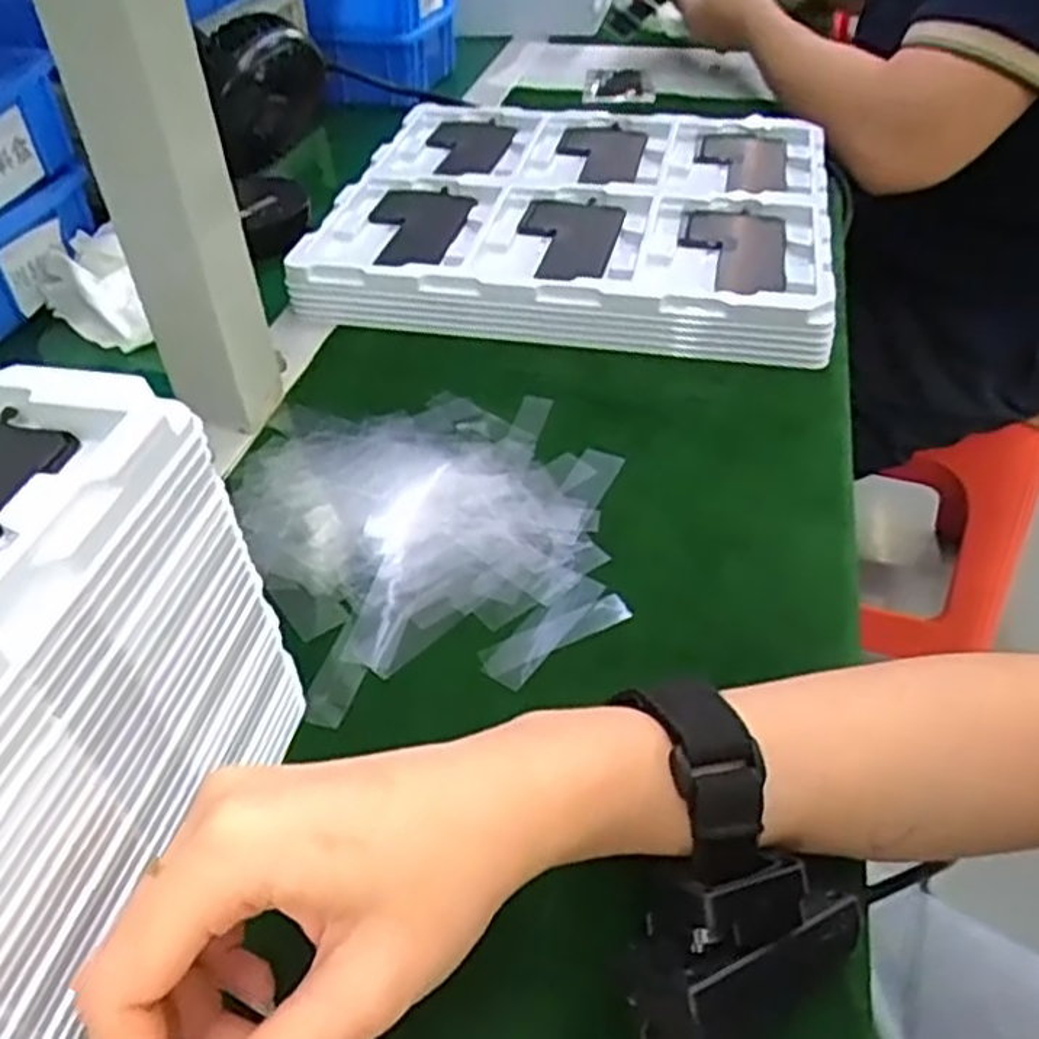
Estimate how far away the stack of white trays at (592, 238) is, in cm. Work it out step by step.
Edge pixels: (287, 255), (836, 308)
Actual size ≈ 37.4 cm
Size in the image = √((836 - 287)² + (308 - 255)²) = 552 px
Focal length ≈ 890 px
Depth = focal length · actual size / size in the image = 890 · 37.4 / 552 = 60.3 cm
